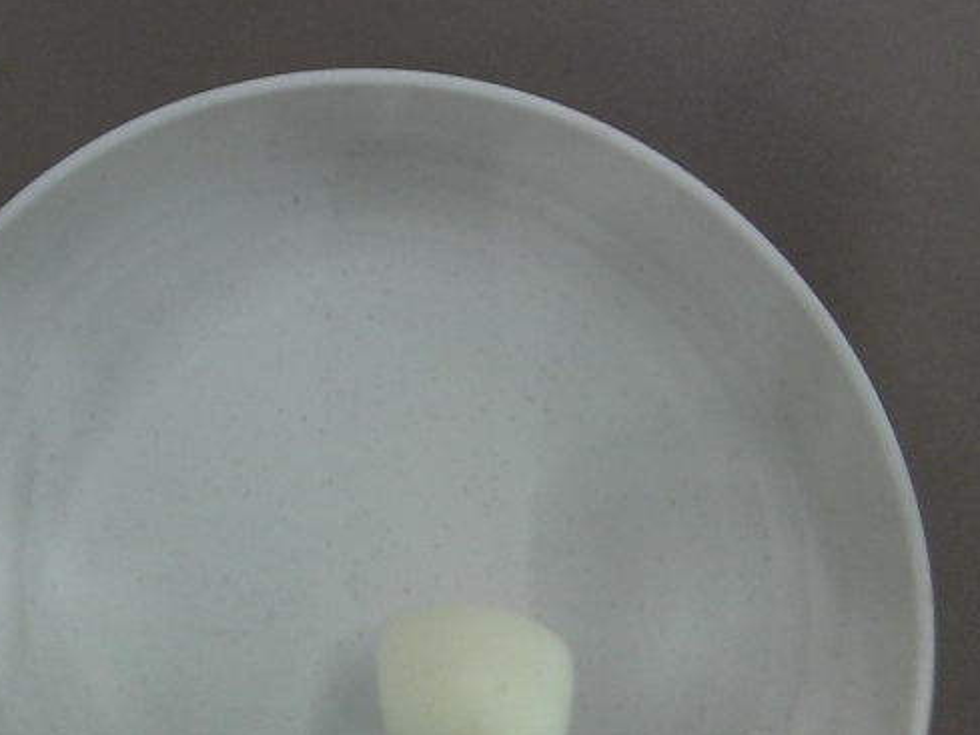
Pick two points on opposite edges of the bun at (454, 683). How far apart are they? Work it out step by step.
Physical span ≈ 3.8 cm
Edges: (379, 683), (574, 683)
Span in the image = 574 − 379 = 195 px
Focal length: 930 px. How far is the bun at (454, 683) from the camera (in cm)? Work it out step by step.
Depth = focal length × physical span / span in the image = 930 × 3.8 / 195 = 18.1 cm
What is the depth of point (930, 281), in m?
0.18
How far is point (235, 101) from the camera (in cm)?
16.9
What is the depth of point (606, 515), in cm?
18.4
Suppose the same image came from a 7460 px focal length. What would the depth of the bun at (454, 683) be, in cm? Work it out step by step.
Depth = focal length × physical span / span in the image = 7460 × 3.8 / 195 = 145.4 cm
